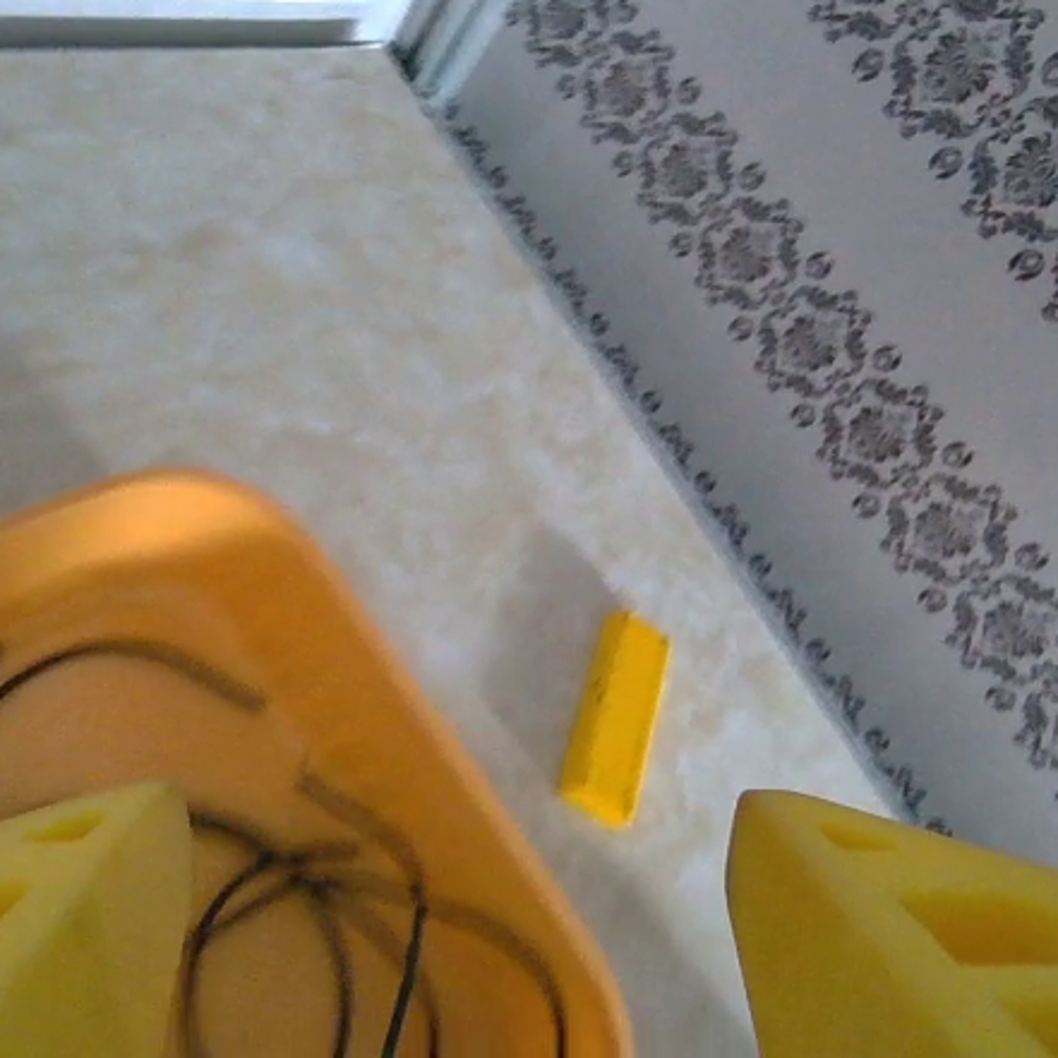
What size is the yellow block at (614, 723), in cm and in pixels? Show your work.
Real size ~ 9.2 cm
Edges: (593, 819), (638, 615)
Size in pixels = sqrt((638 - 593)**2 + (819 - 615)**2) = 209 px
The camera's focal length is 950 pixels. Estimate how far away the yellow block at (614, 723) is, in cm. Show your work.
Depth = focal length * real size / size in pixels = 950 * 9.2 / 209 = 41.8 cm
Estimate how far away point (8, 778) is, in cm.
28.2
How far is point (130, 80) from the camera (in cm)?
44.5
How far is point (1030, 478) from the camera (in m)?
0.445
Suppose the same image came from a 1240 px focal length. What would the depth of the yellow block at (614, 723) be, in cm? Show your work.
Depth = focal length * real size / size in pixels = 1240 * 9.2 / 209 = 54.6 cm
